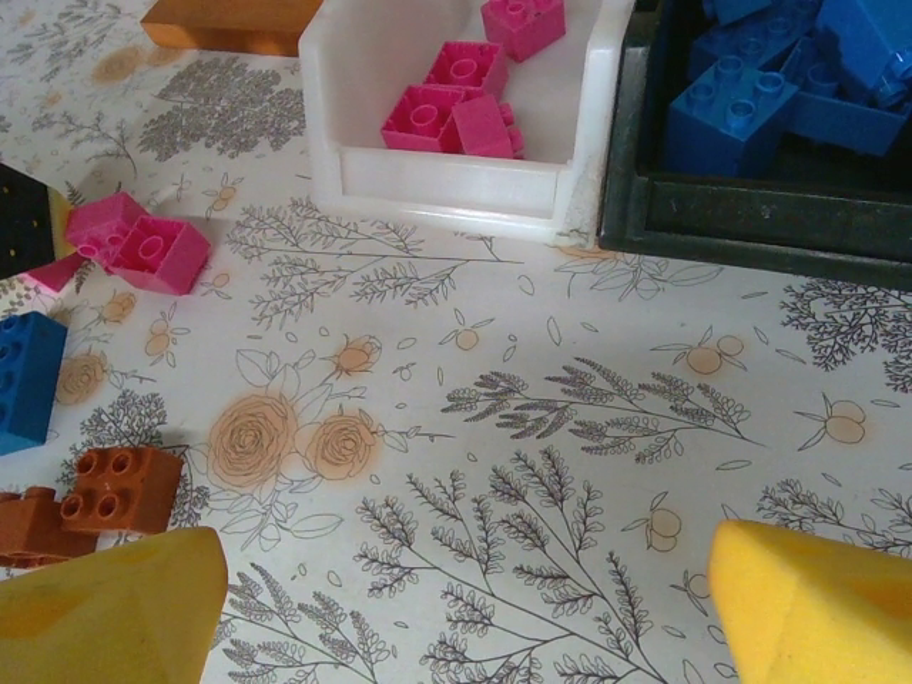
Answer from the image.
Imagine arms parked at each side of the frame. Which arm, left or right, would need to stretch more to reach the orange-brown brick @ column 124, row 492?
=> Right.
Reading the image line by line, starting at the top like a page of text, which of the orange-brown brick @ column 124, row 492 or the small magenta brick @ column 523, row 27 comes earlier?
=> The small magenta brick.
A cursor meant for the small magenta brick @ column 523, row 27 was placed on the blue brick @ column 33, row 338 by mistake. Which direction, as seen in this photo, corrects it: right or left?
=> Right.
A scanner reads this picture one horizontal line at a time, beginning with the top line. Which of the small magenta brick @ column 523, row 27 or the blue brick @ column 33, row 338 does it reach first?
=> The small magenta brick.
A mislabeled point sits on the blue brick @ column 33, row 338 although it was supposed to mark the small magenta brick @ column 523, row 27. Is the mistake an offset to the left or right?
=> Left.
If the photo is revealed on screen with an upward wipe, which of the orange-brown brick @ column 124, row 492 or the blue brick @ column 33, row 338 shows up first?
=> The orange-brown brick.
